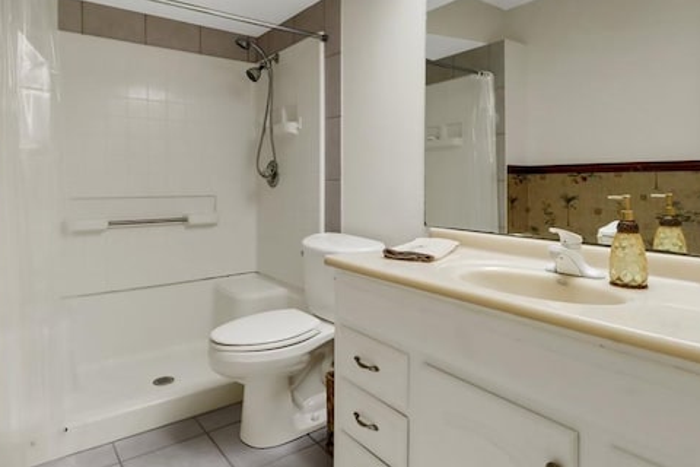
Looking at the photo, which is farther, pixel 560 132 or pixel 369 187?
pixel 369 187

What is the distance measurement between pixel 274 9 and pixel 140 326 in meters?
1.88

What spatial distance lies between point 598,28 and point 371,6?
3.14ft

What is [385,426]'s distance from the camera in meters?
1.22

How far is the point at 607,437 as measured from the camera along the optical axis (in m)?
0.76

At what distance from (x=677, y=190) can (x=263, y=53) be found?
2.13 m

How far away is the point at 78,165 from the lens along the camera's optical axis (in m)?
2.15

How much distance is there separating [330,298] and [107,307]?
1.31 m

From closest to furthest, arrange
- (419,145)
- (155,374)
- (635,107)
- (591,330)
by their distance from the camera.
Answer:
(591,330), (635,107), (419,145), (155,374)

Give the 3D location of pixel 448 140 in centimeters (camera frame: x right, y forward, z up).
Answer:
(37, 162, 35)

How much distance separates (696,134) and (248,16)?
7.07 feet

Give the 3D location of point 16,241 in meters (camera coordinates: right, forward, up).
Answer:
(-1.15, 1.44, -0.03)

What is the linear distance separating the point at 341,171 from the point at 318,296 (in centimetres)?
62

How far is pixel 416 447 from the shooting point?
1.13 m

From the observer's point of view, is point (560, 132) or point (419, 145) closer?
point (560, 132)

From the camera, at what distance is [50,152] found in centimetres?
150

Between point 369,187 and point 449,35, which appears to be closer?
point 449,35

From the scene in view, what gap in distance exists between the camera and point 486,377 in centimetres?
95

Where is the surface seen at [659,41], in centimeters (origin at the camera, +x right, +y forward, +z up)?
(79, 110, 49)

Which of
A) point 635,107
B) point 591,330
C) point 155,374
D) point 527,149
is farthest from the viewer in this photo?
point 155,374

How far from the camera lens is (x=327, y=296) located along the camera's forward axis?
1830 mm

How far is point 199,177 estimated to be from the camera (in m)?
2.53

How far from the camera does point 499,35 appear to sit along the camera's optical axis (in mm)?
1433
